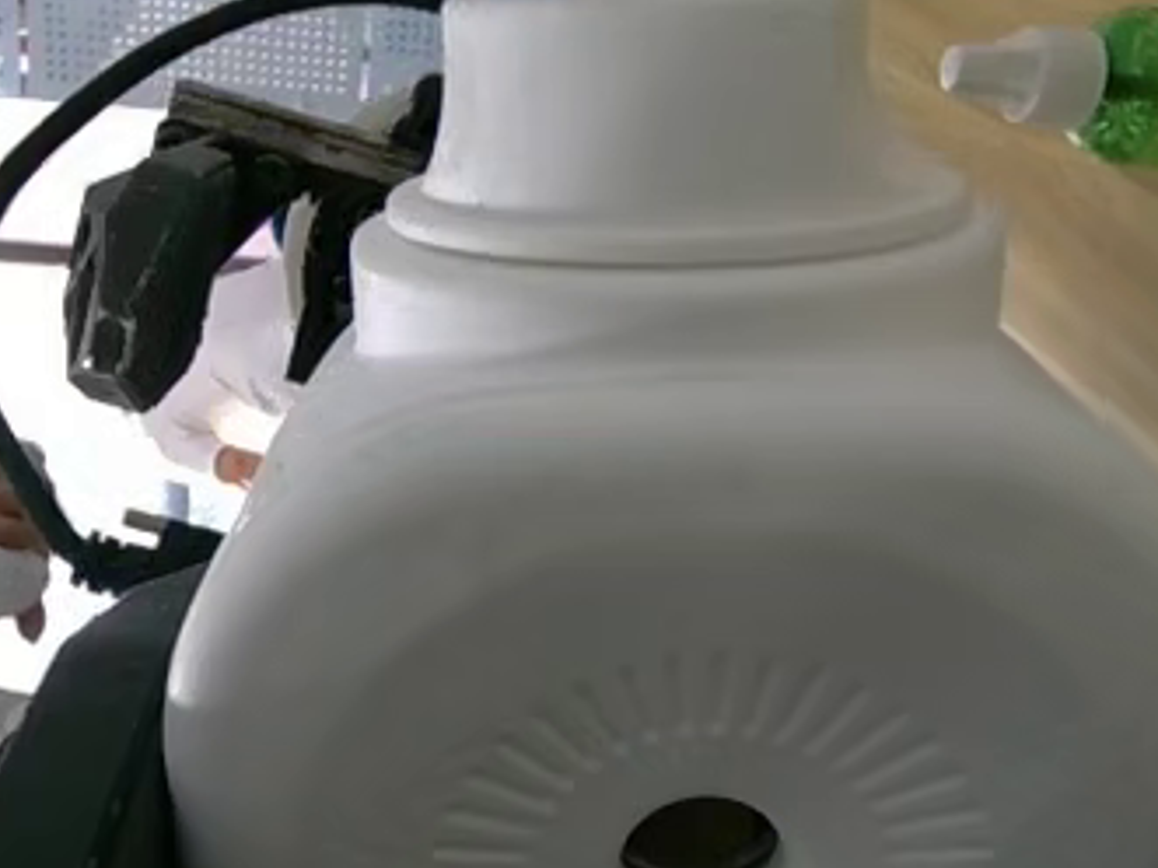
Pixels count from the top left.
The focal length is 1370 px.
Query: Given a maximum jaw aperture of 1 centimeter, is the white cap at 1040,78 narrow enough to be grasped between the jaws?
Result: nope
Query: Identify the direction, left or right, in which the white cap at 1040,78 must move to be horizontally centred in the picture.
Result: left
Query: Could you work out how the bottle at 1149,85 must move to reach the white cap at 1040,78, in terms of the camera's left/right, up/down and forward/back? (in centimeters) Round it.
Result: 3 to the left, 0 up, 1 forward
